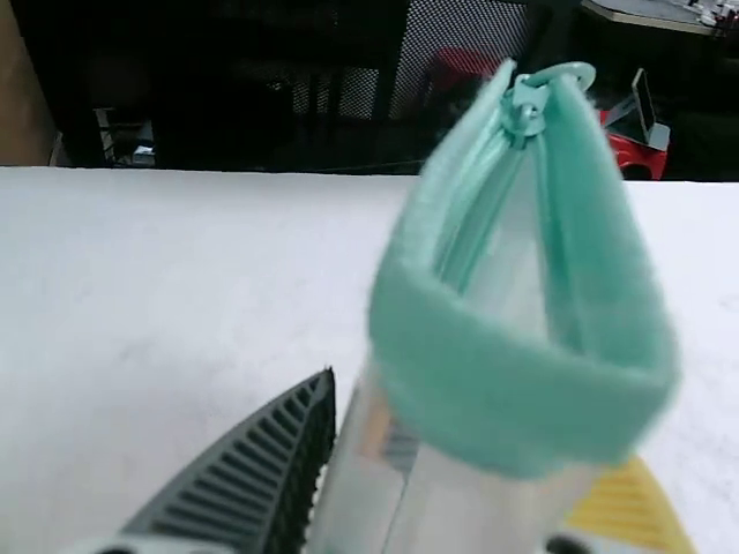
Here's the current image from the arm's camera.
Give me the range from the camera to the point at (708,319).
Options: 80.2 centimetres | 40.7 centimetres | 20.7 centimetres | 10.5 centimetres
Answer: 40.7 centimetres
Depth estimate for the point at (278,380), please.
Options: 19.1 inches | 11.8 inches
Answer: 11.8 inches
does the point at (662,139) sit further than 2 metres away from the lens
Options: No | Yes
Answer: No
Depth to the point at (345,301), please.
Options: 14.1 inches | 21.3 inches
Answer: 14.1 inches
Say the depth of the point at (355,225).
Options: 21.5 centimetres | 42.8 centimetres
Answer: 42.8 centimetres
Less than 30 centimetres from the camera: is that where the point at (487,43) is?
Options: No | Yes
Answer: No
